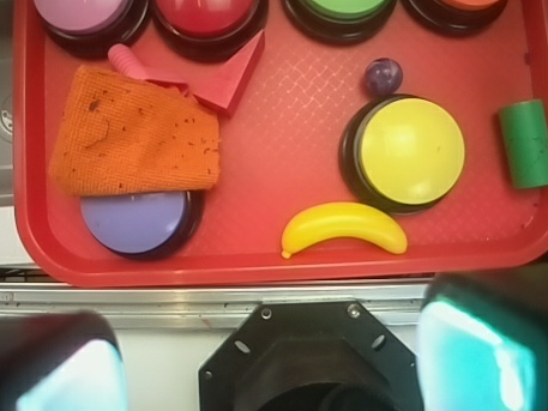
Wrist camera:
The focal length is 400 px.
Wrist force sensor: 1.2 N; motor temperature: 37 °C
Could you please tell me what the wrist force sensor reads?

1.2 N

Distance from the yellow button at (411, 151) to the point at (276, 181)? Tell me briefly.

The Euclidean distance from the point at (276, 181) to the yellow button at (411, 151) measures 10 centimetres.

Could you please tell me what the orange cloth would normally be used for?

Wiping or cleaning surfaces

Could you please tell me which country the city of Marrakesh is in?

Marrakesh is in Morocco.

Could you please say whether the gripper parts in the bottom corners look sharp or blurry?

Blurry

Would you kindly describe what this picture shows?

A red tray seen from above holds several round coloured buttons, an orange cloth, a toy banana, a small dark ball, a green cylinder and a pinkish-red object, with parts of a gripper visible at the bottom.

